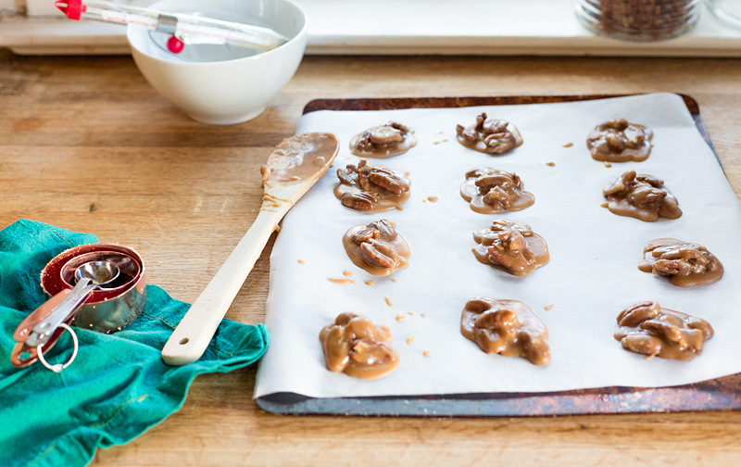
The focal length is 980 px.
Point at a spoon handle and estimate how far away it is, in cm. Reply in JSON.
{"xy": [221, 292], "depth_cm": 75.7}
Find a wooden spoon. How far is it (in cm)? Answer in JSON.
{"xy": [236, 268], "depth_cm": 78.1}
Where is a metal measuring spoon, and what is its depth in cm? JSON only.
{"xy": [74, 298], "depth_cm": 70.1}
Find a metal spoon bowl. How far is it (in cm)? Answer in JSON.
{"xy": [97, 272], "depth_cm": 75.8}
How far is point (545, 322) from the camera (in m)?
0.758
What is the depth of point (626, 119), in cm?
97.6
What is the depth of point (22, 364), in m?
0.680
